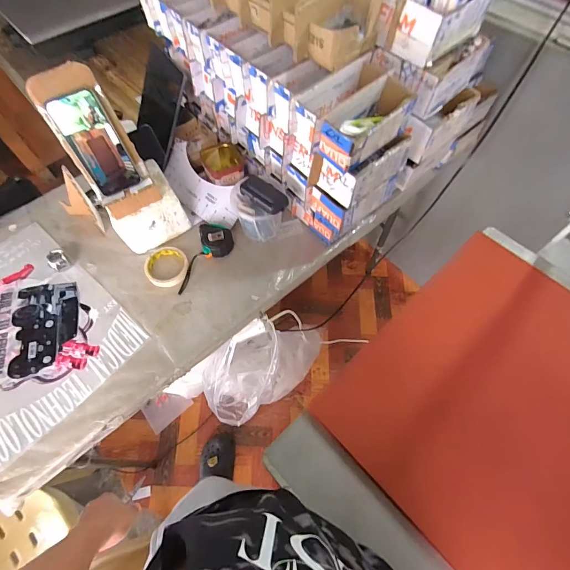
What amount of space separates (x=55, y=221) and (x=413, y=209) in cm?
109.8

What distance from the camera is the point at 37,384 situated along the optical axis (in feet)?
2.141

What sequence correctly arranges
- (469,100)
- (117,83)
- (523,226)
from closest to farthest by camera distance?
(469,100) < (523,226) < (117,83)

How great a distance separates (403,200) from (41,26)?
4.374ft

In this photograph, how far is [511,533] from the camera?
0.478m

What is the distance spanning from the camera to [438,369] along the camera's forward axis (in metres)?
0.551

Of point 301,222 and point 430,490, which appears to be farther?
point 301,222

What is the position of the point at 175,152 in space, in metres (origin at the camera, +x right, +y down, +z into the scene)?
(-0.275, -0.334, 0.857)

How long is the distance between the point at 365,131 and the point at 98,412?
65.4cm

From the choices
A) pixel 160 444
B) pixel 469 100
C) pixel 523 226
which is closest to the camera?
pixel 469 100

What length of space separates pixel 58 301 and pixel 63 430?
0.276m

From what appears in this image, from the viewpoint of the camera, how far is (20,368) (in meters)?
0.669

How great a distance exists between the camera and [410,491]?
0.476m

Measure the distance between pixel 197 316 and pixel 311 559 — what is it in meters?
0.505

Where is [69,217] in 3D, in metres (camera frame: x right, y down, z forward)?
(-0.538, -0.168, 0.851)

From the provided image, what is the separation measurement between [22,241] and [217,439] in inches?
35.53

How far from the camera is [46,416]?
62.6cm

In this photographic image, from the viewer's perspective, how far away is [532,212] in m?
0.957

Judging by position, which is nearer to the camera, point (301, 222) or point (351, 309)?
point (301, 222)

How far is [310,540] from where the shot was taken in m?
0.301

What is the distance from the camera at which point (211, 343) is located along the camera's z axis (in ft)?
2.257

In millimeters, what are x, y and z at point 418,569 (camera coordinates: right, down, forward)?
(167, 355, 425)

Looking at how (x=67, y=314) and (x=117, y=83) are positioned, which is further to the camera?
(x=117, y=83)
